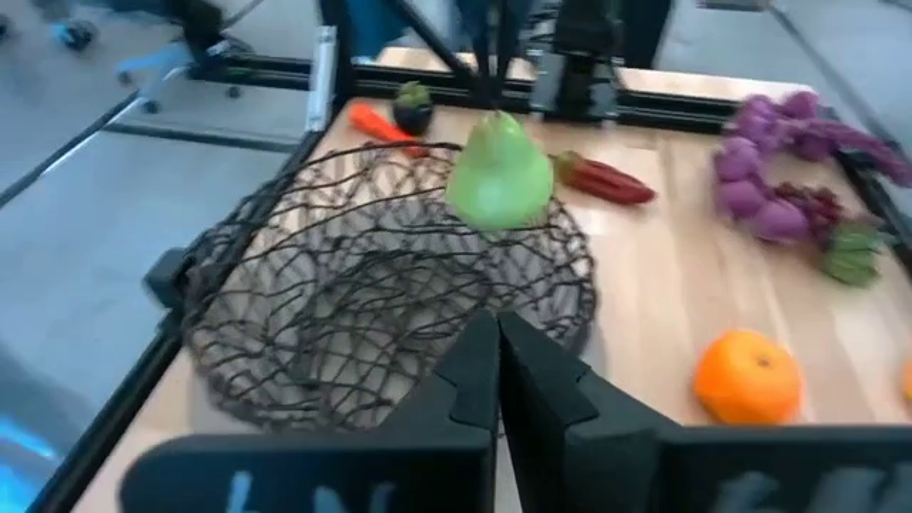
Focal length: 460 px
1. Pulling the orange-yellow fruit @ (748, 379) to centre it in the picture: is the trailing edge its left or right side?
Right
2. Suppose the pear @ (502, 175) leans over sideways onto the orange-yellow fruit @ (748, 379). Which side of the pear should be propped, left or right, camera's view?
Right
